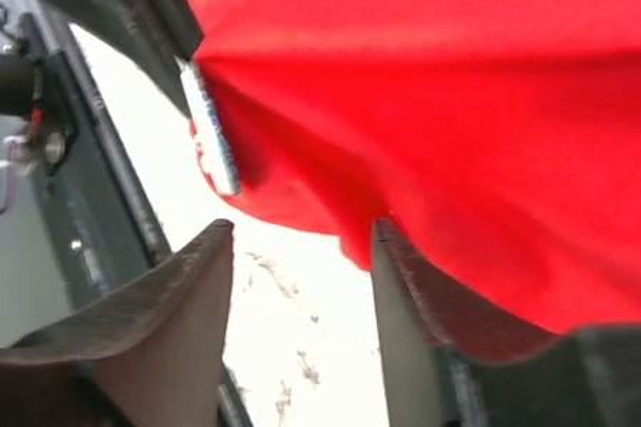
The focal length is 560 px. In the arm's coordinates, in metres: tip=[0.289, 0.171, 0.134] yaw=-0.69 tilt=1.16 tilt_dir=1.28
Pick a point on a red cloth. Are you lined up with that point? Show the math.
Red cloth: at (587, 63)
Where the gripper would land if lowered vertically: (430, 231)
Gap right in the picture ≈ 0.049 m
Gap up in the picture ≈ 0.056 m
Picture right, in the arm's axes = (cos(yaw), sin(yaw)) = (cos(-0.69), sin(-0.69)) = (0.771, -0.637)
Picture up, in the arm's axes = (-sin(yaw), cos(yaw)) = (0.637, 0.771)
Move = gap right * picture right + gap up * picture up = 0.049 * (0.771, -0.637) + 0.056 * (0.637, 0.771) = (0.073, 0.012) m
Goal = tip + move = (0.289, 0.171) + (0.073, 0.012) = (0.362, 0.183) m
Length of the move = sqrt(0.073^2 + 0.012^2) = 0.074 m
Lined up (within 0.02 m)? 0.074 >= 0.02, so no
